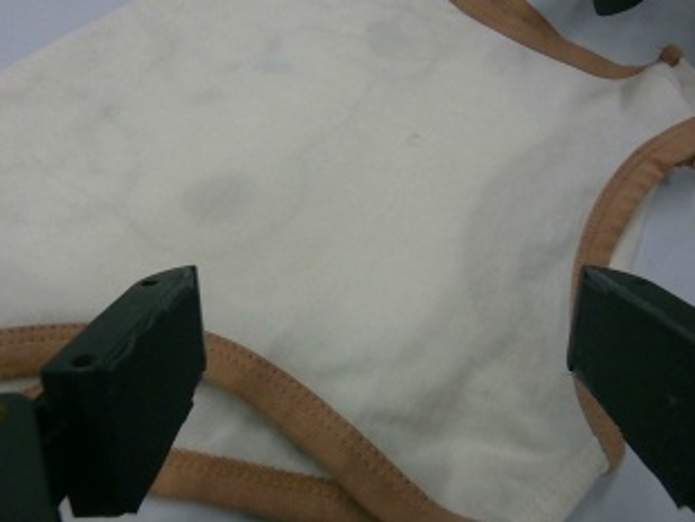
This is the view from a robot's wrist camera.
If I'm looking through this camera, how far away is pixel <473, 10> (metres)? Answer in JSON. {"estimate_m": 0.242}
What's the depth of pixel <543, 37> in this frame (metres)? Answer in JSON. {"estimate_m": 0.233}
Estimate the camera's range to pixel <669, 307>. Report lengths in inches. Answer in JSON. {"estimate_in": 2.8}
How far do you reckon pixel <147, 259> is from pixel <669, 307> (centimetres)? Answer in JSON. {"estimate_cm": 13.4}
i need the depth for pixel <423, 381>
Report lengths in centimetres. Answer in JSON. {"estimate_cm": 13.4}
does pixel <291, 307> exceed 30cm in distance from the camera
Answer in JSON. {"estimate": false}
